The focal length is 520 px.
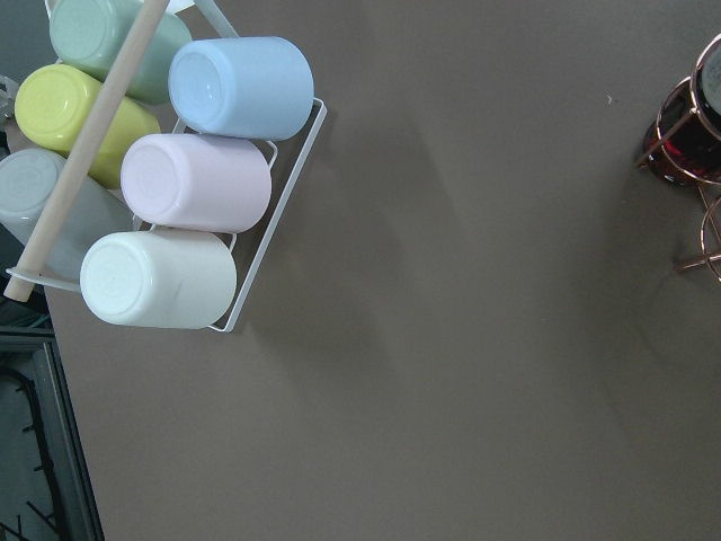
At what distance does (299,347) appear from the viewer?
1.505ft

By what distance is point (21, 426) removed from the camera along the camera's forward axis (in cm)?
131.4

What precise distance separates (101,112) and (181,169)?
6.4cm

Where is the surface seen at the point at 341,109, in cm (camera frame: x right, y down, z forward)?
(-1.8, -15.2, 48.6)

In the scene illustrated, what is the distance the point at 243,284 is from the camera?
46.9 cm

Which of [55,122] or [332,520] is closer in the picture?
[55,122]

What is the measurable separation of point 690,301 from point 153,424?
1.516 ft

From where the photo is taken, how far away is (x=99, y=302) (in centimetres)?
32.2

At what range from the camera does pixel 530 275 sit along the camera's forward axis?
17.02 inches

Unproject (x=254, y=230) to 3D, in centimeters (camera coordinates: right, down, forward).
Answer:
(-9.9, -4.0, 48.3)

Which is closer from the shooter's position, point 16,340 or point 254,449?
point 254,449

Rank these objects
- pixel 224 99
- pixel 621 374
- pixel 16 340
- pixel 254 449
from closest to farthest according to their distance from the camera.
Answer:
pixel 224 99, pixel 621 374, pixel 254 449, pixel 16 340

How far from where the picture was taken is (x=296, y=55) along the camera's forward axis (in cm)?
37.9

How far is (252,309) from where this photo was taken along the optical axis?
0.472 metres

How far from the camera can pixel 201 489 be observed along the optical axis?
17.89 inches

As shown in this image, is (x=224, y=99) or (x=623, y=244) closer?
(x=224, y=99)

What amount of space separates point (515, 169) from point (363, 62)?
0.174 m

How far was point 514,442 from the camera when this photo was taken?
1.360 feet

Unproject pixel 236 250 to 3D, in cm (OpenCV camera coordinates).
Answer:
(-11.5, -2.1, 48.3)

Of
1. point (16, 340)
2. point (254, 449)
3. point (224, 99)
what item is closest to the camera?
point (224, 99)

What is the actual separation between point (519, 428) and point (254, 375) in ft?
0.746

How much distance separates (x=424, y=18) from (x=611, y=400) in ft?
1.214

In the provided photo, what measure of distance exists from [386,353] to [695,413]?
0.239 m
